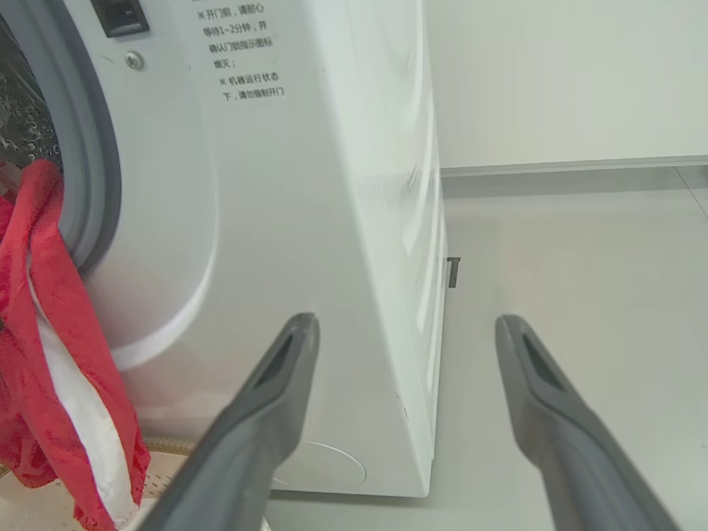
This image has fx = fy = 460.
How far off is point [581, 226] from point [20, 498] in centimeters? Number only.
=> 88.0
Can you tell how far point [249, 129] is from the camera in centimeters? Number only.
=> 23.1
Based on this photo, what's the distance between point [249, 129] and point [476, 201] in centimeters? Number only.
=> 78.4
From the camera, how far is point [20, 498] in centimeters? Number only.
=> 43.1
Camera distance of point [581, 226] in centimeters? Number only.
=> 80.4
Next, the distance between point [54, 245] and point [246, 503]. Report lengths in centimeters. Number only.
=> 31.3
